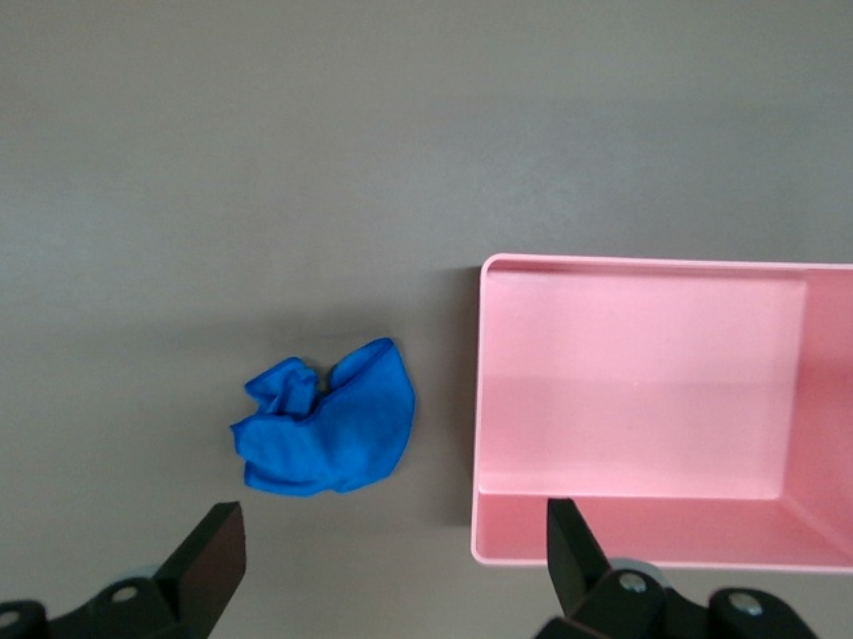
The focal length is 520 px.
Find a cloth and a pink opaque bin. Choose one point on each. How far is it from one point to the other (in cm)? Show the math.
Cloth: pixel (309, 442), depth ~ 44.3 cm
Pink opaque bin: pixel (673, 396), depth ~ 48.3 cm
Gap across the image ~ 33.4 cm
Depth gap = 48.3 - 44.3 = 4.0 cm
Total distance = sqrt(gap across the image**2 + depth gap**2) = sqrt(33.4**2 + 4.0**2) = 33.6 cm
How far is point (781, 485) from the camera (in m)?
0.496
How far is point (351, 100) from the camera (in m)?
0.452
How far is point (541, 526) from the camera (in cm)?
44.9
